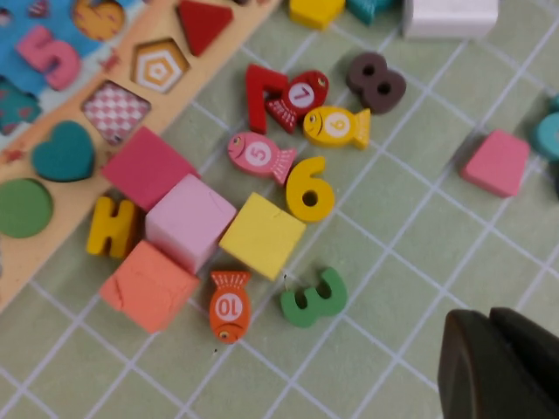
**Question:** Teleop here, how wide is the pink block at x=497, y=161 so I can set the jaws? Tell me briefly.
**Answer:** I'd put it at 3.0 cm.

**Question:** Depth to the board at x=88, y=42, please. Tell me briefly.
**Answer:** The camera is 33.4 cm from the board at x=88, y=42.

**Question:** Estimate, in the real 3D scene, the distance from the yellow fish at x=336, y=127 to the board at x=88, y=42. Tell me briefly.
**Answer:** 16.4 cm or so.

